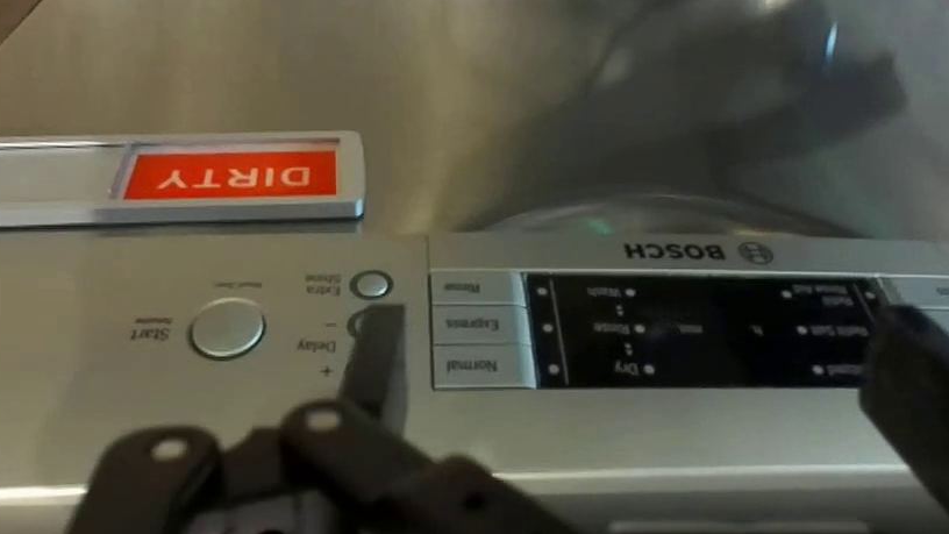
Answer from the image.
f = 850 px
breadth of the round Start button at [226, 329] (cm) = 2.1
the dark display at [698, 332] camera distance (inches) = 10.2
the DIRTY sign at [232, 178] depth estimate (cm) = 31.1
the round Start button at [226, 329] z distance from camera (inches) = 9.6
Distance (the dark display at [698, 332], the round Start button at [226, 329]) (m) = 0.139
